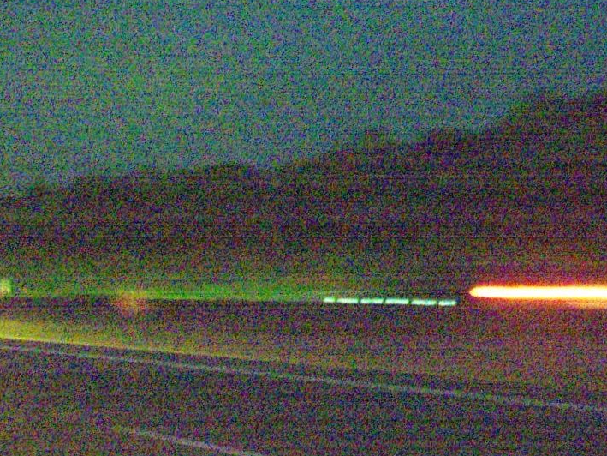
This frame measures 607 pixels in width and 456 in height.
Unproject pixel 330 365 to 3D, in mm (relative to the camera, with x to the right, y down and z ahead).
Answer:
(430, 2029, 12911)

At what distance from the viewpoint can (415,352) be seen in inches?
469

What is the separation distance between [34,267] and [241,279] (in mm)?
28608

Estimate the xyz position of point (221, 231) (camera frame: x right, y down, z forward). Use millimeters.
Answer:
(-5119, 194, 54807)

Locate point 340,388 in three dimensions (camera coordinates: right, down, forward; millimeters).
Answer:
(477, 1992, 10843)

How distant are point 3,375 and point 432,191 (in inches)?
1292

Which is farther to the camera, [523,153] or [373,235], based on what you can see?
[373,235]

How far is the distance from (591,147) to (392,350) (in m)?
28.1

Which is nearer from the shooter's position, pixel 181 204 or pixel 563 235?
pixel 563 235

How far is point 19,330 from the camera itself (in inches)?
813

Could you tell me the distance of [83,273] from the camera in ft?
210

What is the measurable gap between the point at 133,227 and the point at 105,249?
2.47 m

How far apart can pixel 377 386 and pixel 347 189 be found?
3791 centimetres

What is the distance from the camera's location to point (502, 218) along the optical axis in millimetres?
38801

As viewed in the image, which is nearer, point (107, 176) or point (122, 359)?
point (122, 359)

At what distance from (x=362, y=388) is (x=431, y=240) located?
107ft

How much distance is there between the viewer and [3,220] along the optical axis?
272ft

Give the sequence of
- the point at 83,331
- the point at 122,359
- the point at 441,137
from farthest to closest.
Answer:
the point at 441,137
the point at 83,331
the point at 122,359

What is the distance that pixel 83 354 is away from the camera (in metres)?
16.8

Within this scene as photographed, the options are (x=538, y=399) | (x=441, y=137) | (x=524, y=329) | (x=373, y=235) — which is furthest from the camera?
(x=441, y=137)

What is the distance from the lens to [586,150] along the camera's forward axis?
1468 inches

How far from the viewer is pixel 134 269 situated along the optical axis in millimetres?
59416

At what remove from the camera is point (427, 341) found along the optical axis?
1179cm
